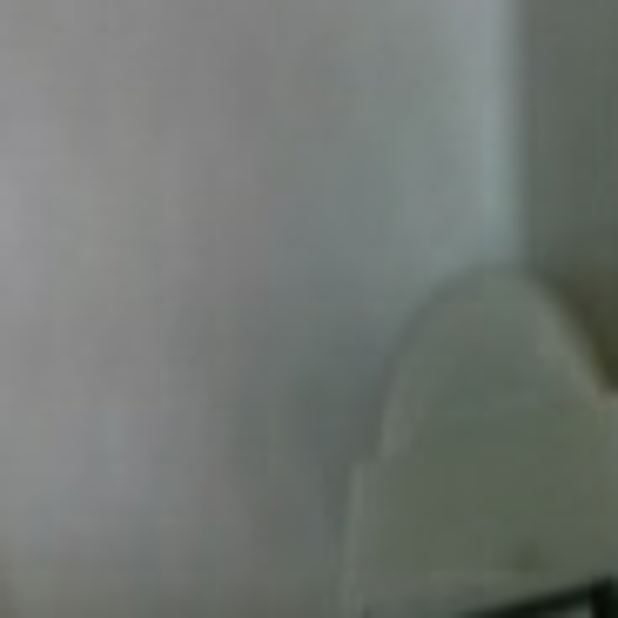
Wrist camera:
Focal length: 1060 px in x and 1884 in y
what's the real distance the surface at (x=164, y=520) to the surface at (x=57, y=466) I'd say 1.4 cm.
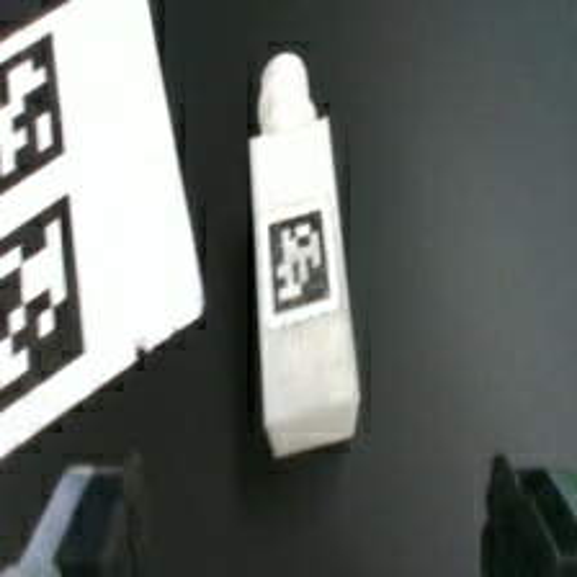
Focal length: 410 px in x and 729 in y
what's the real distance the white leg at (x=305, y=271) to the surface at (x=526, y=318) I'd say 9.1 cm.
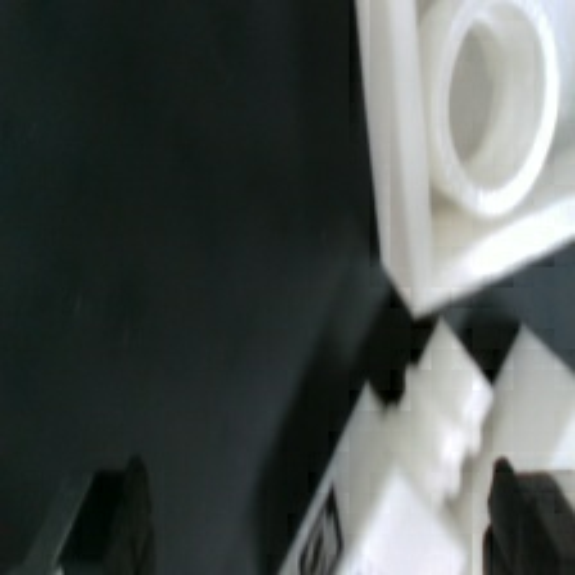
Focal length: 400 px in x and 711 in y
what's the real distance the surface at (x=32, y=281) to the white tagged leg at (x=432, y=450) I'd say 12.6 cm.
